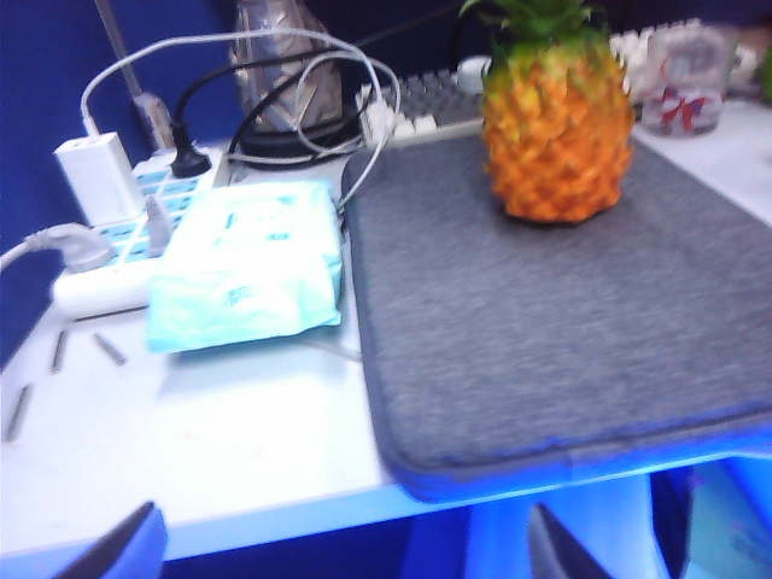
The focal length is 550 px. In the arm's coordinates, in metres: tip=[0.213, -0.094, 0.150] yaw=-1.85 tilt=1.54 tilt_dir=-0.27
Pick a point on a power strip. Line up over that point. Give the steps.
Power strip: pixel (116, 286)
Spot straight below the gripper: below the picture
Error right in the picture: about -0.220 m
Error up in the picture: about 0.285 m
Picture right, in the arm's axes = (cos(yaw), sin(yaw)) = (cos(-1.85), sin(-1.85)) = (-0.276, -0.961)
Picture up, in the arm's axes = (-sin(yaw), cos(yaw)) = (0.961, -0.276)
Move = error right * picture right + error up * picture up = -0.220 * (-0.276, -0.961) + 0.285 * (0.961, -0.276) = (0.335, 0.133) m
Target = tip + move = (0.213, -0.094) + (0.335, 0.133) = (0.548, 0.039) m
Distance to move = sqrt(0.335^2 + 0.133^2) = 0.360 m
Lined up before the move (within 0.02 m)? 0.360 >= 0.02, so no
